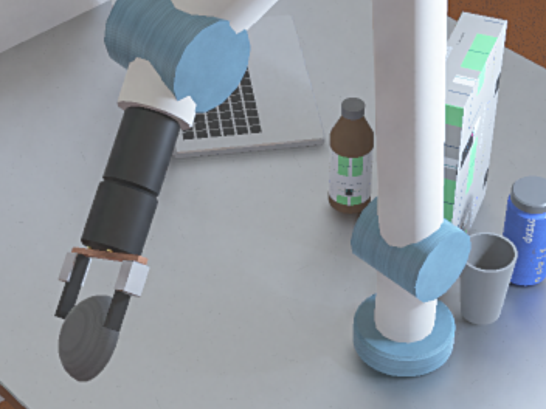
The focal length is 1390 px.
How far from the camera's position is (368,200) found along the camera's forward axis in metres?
1.851

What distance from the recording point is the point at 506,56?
211.4 centimetres

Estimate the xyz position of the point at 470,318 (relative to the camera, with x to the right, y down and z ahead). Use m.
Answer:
(0.240, 0.138, 1.691)

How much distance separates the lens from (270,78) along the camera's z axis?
205.7cm

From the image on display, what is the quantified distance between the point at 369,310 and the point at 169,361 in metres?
0.246

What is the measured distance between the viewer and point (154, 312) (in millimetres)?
1713

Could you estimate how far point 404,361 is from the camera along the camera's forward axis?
1.609 metres

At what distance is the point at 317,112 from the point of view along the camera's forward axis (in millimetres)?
1994

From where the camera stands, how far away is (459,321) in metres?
1.698

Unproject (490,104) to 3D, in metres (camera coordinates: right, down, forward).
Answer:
(0.270, -0.124, 1.732)

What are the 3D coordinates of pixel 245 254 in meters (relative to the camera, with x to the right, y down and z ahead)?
(-0.035, 0.065, 1.789)

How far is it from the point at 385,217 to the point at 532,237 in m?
0.259

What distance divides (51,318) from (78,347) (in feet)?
1.688

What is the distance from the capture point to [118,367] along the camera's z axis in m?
1.644

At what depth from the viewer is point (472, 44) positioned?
165.4 cm
